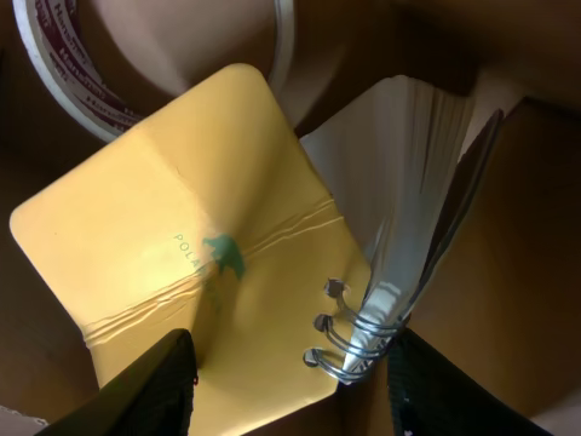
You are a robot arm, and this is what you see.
**Given the surface at (119,101) and the surface at (154,305), return the one farther from the camera. Tell me briefly.**
the surface at (119,101)

**Depth order question: does the surface at (58,206) come after the surface at (9,30) going away from the camera? (Y/N)**
N

**I want to know how far the surface at (81,178) is from the camera. Answer in a sentence.**
I'd estimate 3.9 in.

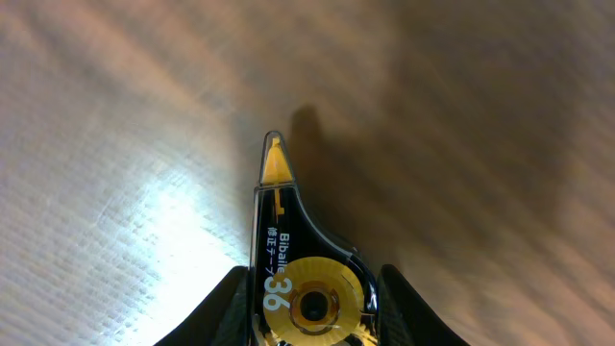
**Given the surface at (367,146) and the surface at (264,272), return the one farther from the camera. Tell me briefly.**
the surface at (367,146)

**I want to know how far the surface at (252,286) is from the camera. Answer in a sentence.**
I'd estimate 3.4 in.

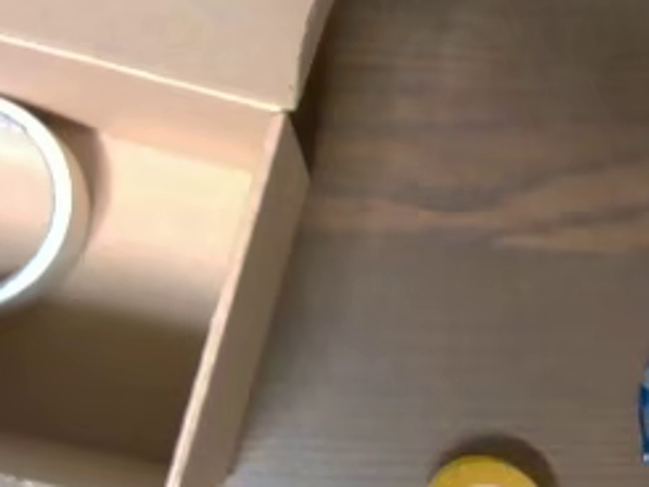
**Given the surface at (75,54) and the surface at (120,358), return the one farther from the camera. Tell me briefly.**
the surface at (120,358)

**I want to know how far the surface at (377,456) is from the camera. Answer in a sentence.**
I'd estimate 14.5 in.

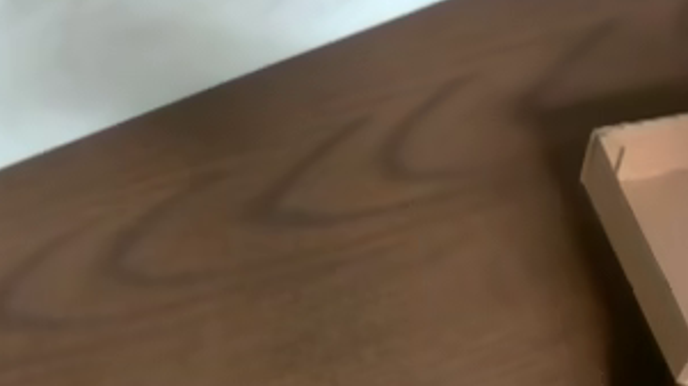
**Given the surface at (680,270) and the surface at (161,236), return the one farther from the camera. Tell me briefly.**
the surface at (161,236)

**I want to know how far the surface at (469,78) is from the camera. Answer in a sentence.**
I'd estimate 21.8 in.

